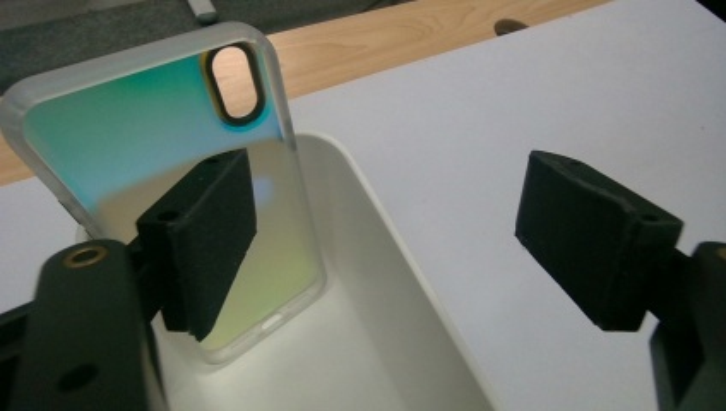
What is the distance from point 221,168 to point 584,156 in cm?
30.2

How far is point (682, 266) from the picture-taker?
7.3 centimetres

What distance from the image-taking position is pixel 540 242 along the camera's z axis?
10.0 centimetres

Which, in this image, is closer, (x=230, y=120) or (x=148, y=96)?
(x=148, y=96)

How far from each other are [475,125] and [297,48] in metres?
0.175

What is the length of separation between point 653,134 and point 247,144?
1.173 ft

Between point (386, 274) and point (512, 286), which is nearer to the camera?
point (386, 274)

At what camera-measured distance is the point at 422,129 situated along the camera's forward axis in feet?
0.947

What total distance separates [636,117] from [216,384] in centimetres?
39.4

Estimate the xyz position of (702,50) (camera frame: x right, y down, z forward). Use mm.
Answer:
(373, -171, 407)

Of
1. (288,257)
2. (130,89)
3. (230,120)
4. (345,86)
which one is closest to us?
(130,89)

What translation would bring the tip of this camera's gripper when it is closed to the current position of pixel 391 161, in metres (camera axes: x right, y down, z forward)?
(0.016, -0.027, 0.161)

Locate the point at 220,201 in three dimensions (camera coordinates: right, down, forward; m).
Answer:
(-0.034, -0.001, 0.088)

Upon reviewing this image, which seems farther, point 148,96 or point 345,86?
point 345,86

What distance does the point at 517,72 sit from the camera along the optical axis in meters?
0.340

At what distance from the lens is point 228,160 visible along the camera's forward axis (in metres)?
0.097

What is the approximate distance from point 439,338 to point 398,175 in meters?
0.151

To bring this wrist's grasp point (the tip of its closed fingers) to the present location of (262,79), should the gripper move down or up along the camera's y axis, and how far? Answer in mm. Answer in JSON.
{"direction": "up", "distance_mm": 38}

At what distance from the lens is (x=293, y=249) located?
0.184m

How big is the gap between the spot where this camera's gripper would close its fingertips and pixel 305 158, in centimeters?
6.1

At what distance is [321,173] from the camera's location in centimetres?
16.4

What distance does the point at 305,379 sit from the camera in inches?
7.47

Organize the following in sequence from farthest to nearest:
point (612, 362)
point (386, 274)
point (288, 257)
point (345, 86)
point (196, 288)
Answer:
1. point (345, 86)
2. point (612, 362)
3. point (288, 257)
4. point (386, 274)
5. point (196, 288)

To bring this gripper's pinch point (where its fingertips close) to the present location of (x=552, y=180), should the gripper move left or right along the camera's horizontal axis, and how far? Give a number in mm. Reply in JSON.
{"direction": "right", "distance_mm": 43}

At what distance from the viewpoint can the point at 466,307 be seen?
225 millimetres

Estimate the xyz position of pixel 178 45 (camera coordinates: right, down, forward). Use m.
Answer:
(-0.050, -0.044, 0.101)

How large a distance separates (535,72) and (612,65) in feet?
0.308
